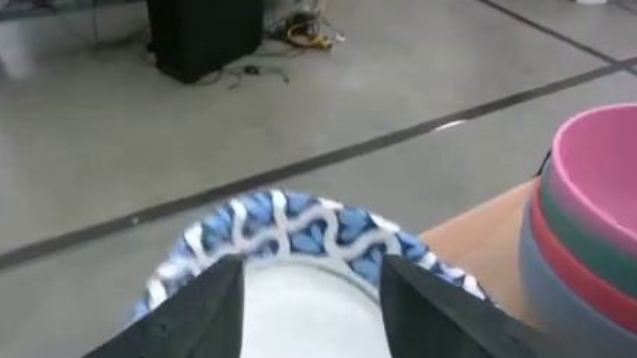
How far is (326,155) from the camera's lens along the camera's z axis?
2058 millimetres

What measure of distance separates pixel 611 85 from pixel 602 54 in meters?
0.365

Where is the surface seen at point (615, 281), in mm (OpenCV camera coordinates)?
(141, 49, 239)

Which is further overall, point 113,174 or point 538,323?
point 113,174

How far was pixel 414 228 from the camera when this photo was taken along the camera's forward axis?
1.767m

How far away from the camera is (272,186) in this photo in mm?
1884

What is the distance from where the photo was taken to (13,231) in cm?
160.7

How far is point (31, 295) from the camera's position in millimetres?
1412

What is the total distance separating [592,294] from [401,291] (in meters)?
0.203

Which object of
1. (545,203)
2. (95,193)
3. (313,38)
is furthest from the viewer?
(313,38)

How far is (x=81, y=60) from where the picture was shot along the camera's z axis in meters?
2.566

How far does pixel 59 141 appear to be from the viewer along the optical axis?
202.3 centimetres

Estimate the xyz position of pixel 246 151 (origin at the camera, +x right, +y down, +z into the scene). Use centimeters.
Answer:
(-31.8, -12.0, 203.7)

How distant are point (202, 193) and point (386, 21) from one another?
76.02 inches

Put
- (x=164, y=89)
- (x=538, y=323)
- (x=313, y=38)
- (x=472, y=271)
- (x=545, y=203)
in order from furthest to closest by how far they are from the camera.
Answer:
1. (x=313, y=38)
2. (x=164, y=89)
3. (x=472, y=271)
4. (x=538, y=323)
5. (x=545, y=203)

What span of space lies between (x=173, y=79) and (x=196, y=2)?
17.27 inches

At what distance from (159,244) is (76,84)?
1281 mm

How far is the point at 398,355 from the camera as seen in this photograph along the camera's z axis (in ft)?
0.304

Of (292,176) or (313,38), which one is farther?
(313,38)

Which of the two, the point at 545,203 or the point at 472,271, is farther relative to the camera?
the point at 472,271

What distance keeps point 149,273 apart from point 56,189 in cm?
62.3

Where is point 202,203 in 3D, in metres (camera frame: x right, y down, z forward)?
(-0.447, 0.095, 1.774)

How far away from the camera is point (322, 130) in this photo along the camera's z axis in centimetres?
218.8
